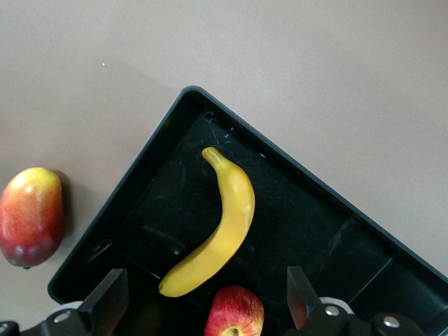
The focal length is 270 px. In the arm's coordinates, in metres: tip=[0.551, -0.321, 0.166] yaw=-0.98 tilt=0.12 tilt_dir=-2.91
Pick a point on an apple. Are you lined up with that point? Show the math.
Apple: pixel (234, 313)
Where the gripper would land: (222, 201)
Offset right in the picture ≈ 0.012 m
Offset up in the picture ≈ -0.118 m
Picture right, in the arm's axes = (cos(yaw), sin(yaw)) = (cos(-0.98), sin(-0.98)) = (0.557, -0.830)
Picture up, in the arm's axes = (-sin(yaw), cos(yaw)) = (0.830, 0.557)
Move = offset right × picture right + offset up × picture up = 0.012 × (0.557, -0.830) + (-0.118) × (0.830, 0.557) = (-0.091, -0.076) m
Goal = tip + move = (0.551, -0.321) + (-0.091, -0.076) = (0.460, -0.397) m
Distance to move = √((-0.091)² + (-0.076)²) = 0.119 m
Lined up (within 0.02 m)? 0.119 ≥ 0.02, so no
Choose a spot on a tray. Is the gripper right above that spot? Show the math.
Tray: pixel (335, 238)
Where the gripper would land: (222, 201)
Offset right in the picture ≈ 0.139 m
Offset up in the picture ≈ -0.059 m
Picture right, in the arm's axes = (cos(yaw), sin(yaw)) = (cos(-0.98), sin(-0.98)) = (0.557, -0.830)
Picture up, in the arm's axes = (-sin(yaw), cos(yaw)) = (0.830, 0.557)
Move = offset right × picture right + offset up × picture up = 0.139 × (0.557, -0.830) + (-0.059) × (0.830, 0.557) = (0.028, -0.148) m
Goal = tip + move = (0.551, -0.321) + (0.028, -0.148) = (0.579, -0.469) m
Distance to move = √(0.028² + (-0.148)²) = 0.151 m
Lined up (within 0.02 m)? 0.151 ≥ 0.02, so no
